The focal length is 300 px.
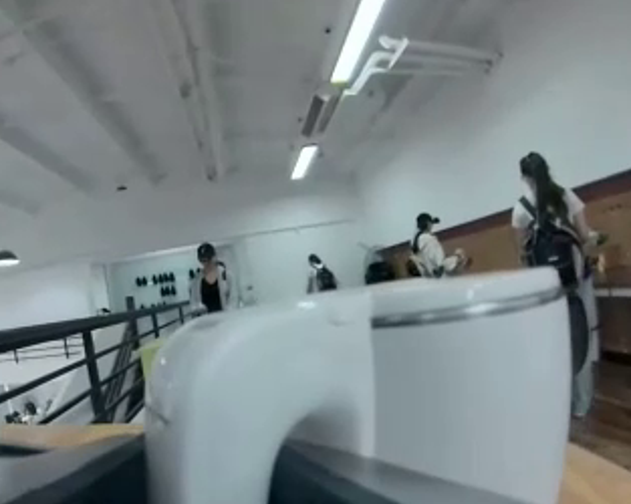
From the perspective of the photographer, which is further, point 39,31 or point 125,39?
point 125,39

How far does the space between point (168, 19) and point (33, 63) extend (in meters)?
1.690

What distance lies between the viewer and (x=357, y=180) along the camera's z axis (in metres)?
6.972

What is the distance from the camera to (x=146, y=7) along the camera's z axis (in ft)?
6.963

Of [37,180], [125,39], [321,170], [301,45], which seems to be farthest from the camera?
[321,170]

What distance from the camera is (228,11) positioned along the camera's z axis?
8.198 ft

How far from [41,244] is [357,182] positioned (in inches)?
289.77

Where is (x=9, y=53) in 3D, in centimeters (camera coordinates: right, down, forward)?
(-276.1, -215.7, 174.1)

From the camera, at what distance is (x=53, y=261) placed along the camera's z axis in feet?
16.512

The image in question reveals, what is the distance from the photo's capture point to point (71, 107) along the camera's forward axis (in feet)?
10.067

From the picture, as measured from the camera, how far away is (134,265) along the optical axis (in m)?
5.722

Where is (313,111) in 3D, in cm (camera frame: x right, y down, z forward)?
(3.7, -166.2, 359.3)

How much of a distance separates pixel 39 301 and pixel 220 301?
5573mm

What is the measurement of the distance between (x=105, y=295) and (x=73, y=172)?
2.711 metres

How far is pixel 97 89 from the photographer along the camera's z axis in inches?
114.40

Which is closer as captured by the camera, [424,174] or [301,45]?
[301,45]

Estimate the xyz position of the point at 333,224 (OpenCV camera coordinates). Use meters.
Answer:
(0.399, -0.589, 6.828)

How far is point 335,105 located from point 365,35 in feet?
3.513

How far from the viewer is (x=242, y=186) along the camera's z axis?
21.090 feet

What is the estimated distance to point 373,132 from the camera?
5.289m

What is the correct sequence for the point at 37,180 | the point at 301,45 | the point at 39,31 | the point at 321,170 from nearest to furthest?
1. the point at 39,31
2. the point at 301,45
3. the point at 37,180
4. the point at 321,170

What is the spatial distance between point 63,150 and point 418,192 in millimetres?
5894
